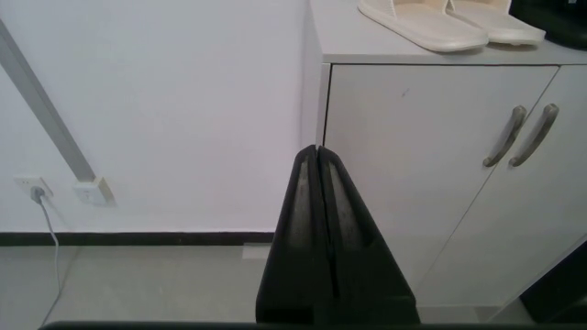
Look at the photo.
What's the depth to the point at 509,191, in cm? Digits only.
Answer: 37
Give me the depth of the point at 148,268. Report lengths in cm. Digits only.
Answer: 76
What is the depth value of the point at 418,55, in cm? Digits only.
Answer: 25
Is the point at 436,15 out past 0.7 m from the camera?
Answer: No
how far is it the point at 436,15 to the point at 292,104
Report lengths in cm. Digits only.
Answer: 29
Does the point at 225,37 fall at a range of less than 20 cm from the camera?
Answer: No
